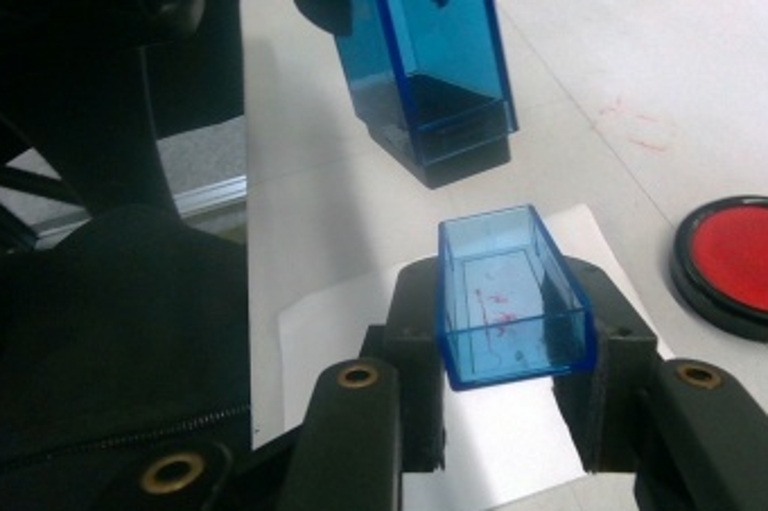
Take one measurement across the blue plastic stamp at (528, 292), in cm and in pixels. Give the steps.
Physical size ≈ 2.4 cm
Edge pixels: (440, 307), (578, 284)
Size in the image = √((578 − 440)² + (307 − 284)²) = 140 px
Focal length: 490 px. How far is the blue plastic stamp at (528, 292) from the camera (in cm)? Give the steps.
Distance from the camera = focal length × physical size / size in the image = 490 × 2.4 / 140 = 8.4 cm
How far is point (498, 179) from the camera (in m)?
0.258
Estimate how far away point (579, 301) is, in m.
0.078
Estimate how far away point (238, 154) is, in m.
1.312
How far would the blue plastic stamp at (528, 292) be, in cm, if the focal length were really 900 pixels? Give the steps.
Distance from the camera = focal length × physical size / size in the image = 900 × 2.4 / 140 = 15.4 cm
